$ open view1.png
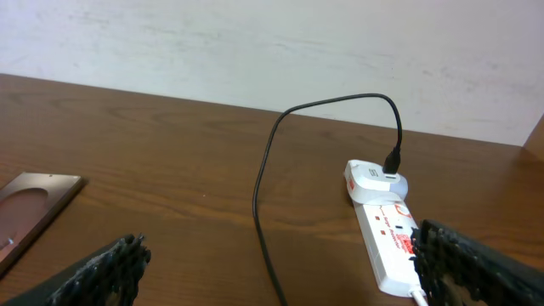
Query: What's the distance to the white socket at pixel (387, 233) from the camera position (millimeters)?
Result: 303 mm
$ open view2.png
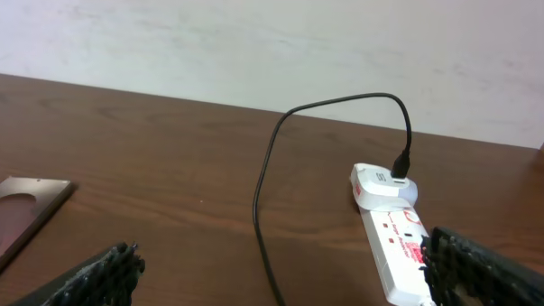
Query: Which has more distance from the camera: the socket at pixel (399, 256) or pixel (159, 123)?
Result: pixel (159, 123)
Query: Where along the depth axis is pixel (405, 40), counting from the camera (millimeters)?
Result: 538 mm
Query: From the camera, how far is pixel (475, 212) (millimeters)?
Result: 406 mm
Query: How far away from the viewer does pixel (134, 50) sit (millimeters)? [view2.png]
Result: 576 mm
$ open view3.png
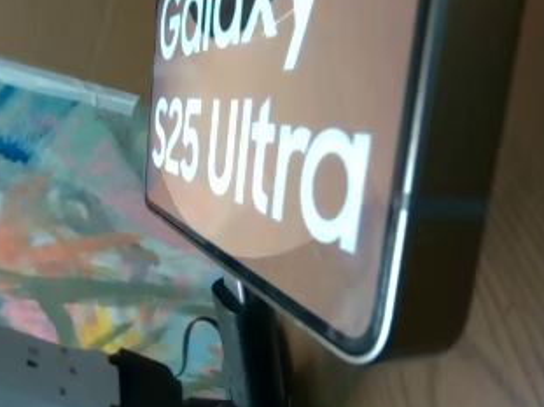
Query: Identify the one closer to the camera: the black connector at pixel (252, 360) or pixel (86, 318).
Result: the black connector at pixel (252, 360)
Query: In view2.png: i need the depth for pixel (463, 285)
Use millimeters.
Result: 72 mm
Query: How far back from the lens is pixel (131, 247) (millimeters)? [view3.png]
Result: 1127 mm
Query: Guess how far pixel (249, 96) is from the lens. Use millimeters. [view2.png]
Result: 607 mm
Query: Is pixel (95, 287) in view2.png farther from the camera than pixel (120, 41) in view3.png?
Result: no
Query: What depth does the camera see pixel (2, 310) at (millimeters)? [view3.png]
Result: 1179 mm
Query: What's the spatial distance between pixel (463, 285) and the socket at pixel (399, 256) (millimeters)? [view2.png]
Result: 239 mm
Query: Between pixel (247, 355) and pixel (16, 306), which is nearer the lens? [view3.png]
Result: pixel (247, 355)
